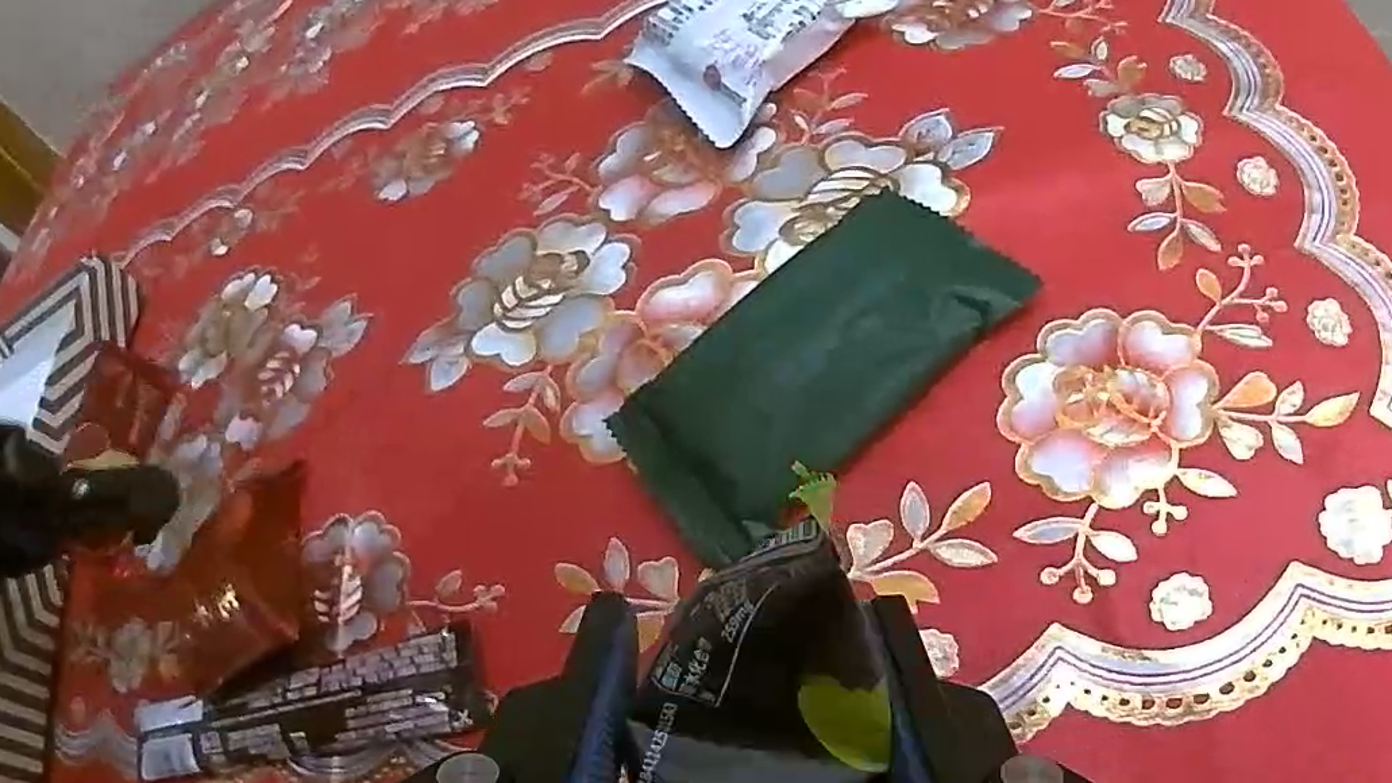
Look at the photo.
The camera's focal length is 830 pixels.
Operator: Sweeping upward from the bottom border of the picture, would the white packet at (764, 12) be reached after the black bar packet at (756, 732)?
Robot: yes
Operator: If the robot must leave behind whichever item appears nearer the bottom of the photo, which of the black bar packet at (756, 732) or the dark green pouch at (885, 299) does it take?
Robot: the dark green pouch
